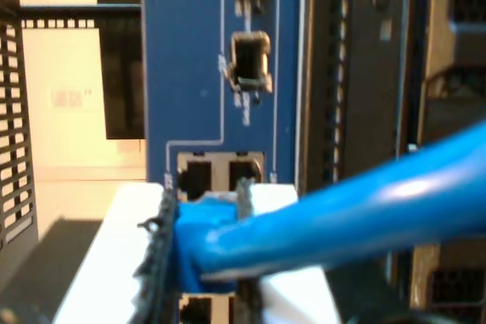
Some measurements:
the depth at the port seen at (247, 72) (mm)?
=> Estimated at 146 mm.
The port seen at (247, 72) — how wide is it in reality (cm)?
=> Around 1.1 cm, I'd say.
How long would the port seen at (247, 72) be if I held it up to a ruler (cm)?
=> I'd say 1.6 cm.
